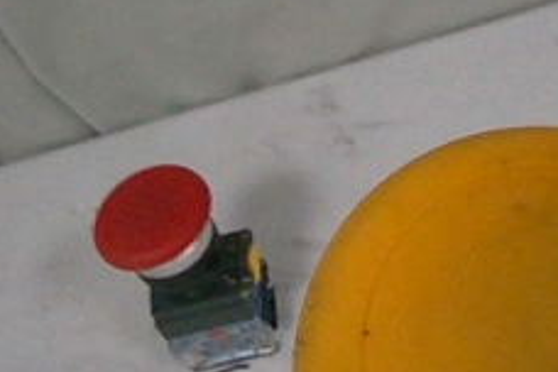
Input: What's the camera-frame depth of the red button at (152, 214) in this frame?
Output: 297 millimetres
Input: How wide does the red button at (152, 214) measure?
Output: 37 millimetres
